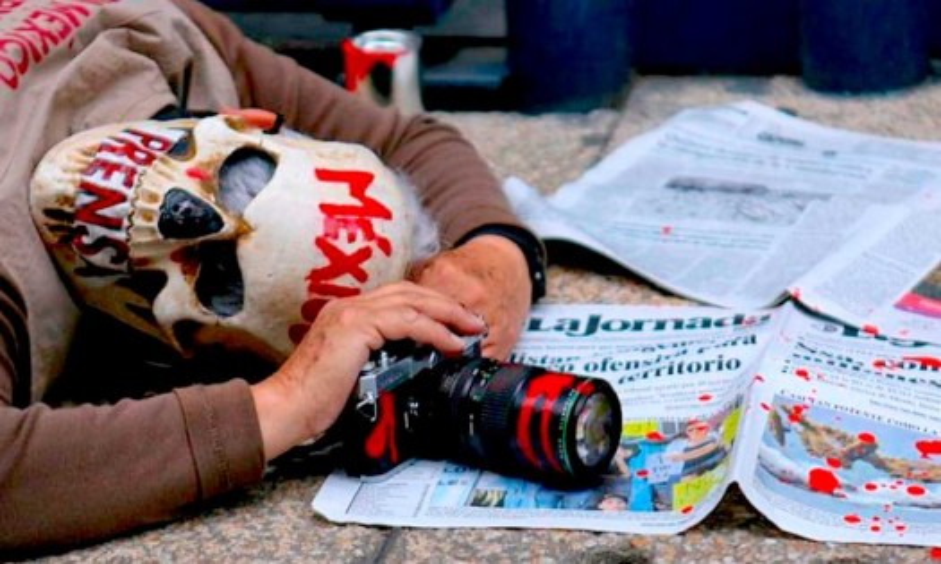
camera proximity the aluminum can vs the camera = camera
the skull mask compared to the black wristband, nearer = skull mask
